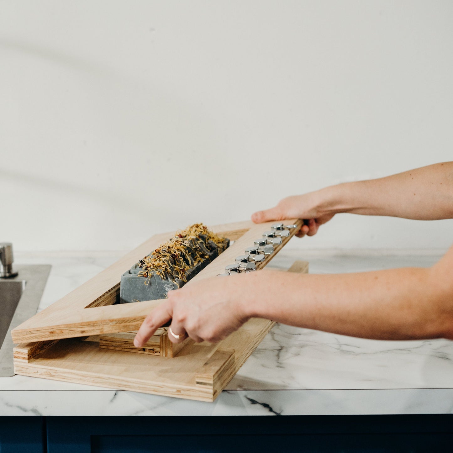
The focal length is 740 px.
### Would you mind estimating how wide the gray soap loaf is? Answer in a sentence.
The real width of the gray soap loaf is roughly 2.6 inches.

